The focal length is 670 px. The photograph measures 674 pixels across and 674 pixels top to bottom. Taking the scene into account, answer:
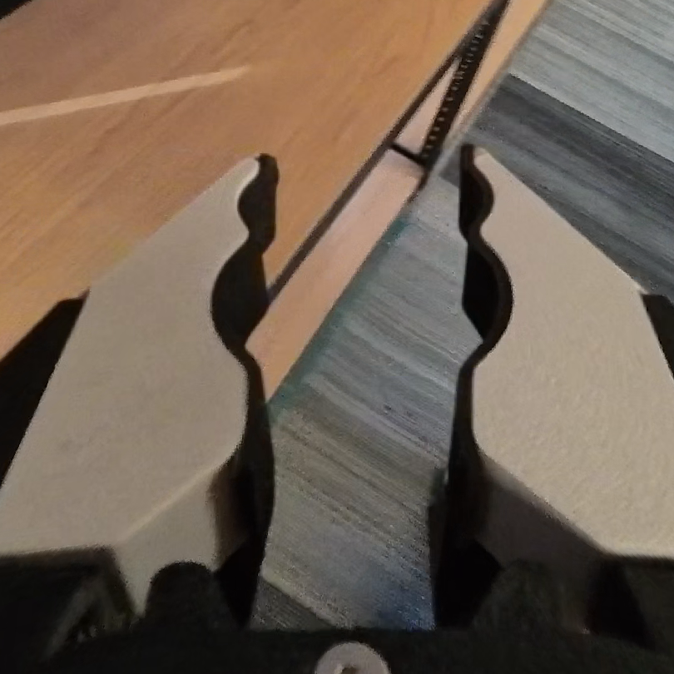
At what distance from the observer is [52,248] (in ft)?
2.110

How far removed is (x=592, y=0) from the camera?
6.360 ft

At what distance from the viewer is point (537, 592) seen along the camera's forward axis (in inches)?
2.48

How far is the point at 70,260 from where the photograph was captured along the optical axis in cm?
64.2

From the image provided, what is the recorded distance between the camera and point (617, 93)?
1.778 metres

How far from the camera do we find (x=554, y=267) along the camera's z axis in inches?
3.80

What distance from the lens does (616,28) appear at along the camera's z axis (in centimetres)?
189.8

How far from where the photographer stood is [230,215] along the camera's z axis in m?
0.111

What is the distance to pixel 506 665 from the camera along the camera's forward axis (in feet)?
0.184
